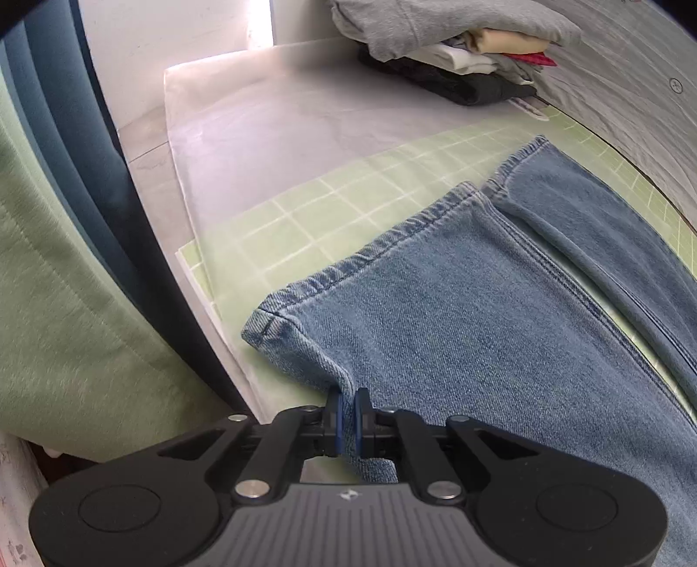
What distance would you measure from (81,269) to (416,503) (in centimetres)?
21.1

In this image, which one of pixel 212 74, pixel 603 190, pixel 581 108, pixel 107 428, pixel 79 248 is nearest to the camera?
pixel 79 248

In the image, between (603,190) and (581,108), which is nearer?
(603,190)

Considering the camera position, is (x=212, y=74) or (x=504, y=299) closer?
(x=504, y=299)

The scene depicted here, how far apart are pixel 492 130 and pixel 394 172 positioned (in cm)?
19.7

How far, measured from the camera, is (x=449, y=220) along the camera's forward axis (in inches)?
9.01

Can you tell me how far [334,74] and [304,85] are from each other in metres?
0.069

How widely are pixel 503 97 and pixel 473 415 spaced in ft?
1.629

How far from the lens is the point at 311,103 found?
35.1 centimetres

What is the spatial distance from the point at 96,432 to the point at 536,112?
0.726m

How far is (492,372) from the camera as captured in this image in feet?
0.591

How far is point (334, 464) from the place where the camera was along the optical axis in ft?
0.505

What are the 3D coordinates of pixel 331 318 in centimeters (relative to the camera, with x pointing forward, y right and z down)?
(19.8, -1.0, 0.0)

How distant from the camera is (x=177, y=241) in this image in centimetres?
23.2

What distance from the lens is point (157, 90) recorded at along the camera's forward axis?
355 mm

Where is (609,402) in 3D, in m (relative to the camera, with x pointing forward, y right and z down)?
(0.164, 0.179, 0.058)

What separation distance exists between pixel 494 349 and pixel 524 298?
2.02 inches

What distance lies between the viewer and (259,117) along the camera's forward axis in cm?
33.2

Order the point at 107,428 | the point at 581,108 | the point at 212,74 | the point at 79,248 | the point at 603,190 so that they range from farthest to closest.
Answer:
1. the point at 581,108
2. the point at 212,74
3. the point at 603,190
4. the point at 107,428
5. the point at 79,248

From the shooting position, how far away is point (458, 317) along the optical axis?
198 mm

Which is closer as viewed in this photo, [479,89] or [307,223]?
[307,223]

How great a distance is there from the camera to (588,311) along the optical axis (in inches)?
7.83

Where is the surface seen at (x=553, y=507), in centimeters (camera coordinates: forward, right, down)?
(4.7, 4.1, 3.8)
